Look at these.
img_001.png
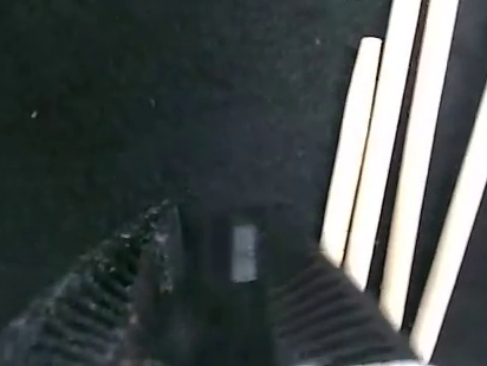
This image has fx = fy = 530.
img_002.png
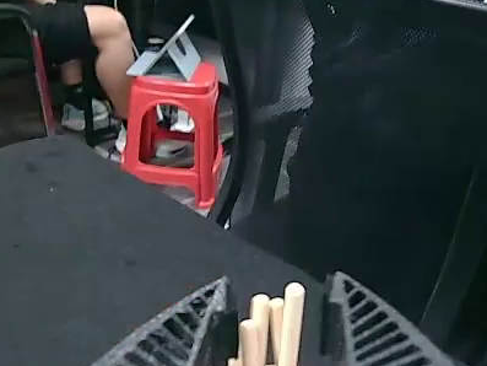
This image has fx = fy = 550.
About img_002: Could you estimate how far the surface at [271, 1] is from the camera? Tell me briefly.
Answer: Maybe 0.664 m.
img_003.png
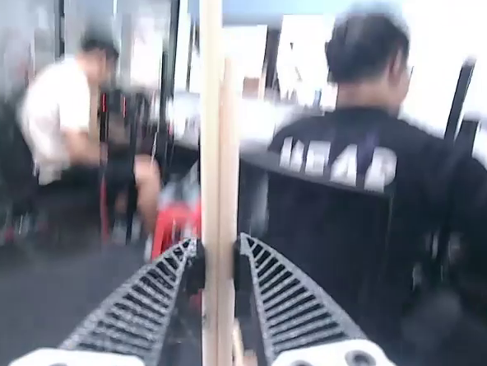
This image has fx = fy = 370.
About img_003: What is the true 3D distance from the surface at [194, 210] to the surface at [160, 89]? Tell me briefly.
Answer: Around 1.266 m.
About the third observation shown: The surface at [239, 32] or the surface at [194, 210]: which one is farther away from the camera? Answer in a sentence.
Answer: The surface at [239, 32] is more distant.
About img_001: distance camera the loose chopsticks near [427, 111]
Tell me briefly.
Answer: Somewhere near 0.124 m.
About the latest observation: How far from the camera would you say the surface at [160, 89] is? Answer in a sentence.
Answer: Its depth is about 2.771 m.
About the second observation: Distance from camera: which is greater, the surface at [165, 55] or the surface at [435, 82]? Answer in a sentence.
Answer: I think the surface at [165, 55].
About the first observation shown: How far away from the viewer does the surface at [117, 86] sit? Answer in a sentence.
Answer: I'd estimate 0.116 m.
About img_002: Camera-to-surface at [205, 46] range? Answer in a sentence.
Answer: Its depth is about 2.085 m.
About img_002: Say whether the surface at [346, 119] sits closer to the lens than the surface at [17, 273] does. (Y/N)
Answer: N.
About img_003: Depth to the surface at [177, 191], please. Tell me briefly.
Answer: About 1.918 m.
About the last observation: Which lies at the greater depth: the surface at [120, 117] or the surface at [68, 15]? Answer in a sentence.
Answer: The surface at [68, 15] lies farther out.
